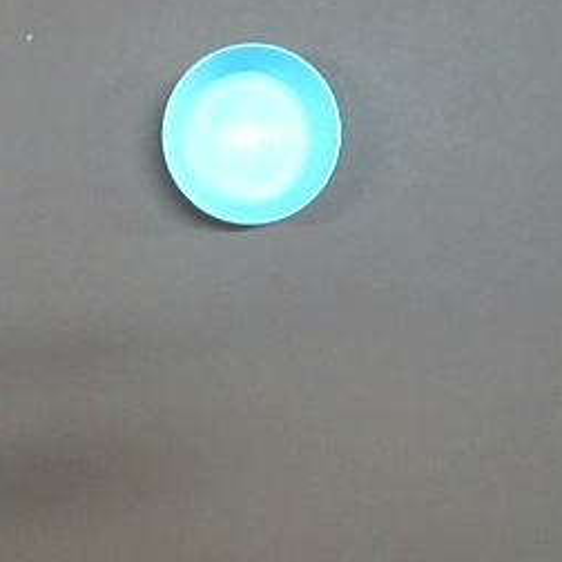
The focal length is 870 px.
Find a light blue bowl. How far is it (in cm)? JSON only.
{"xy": [250, 117], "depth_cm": 61.2}
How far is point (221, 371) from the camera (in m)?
0.639
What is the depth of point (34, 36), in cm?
61.1
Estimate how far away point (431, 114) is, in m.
0.615
